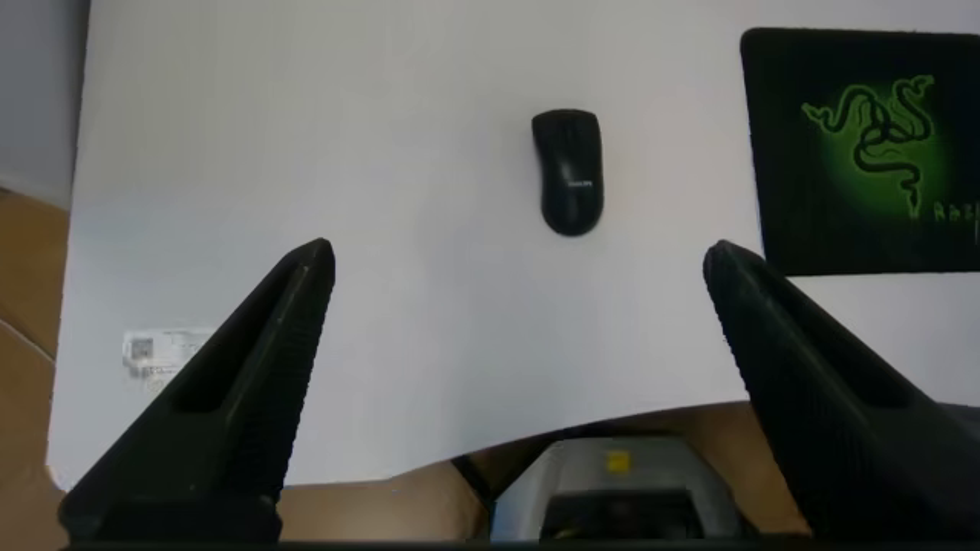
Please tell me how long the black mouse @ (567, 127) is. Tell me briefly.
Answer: I make the black mouse @ (567, 127) about 10.7 cm.
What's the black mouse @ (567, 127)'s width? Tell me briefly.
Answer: My estimate is 4.8 cm.
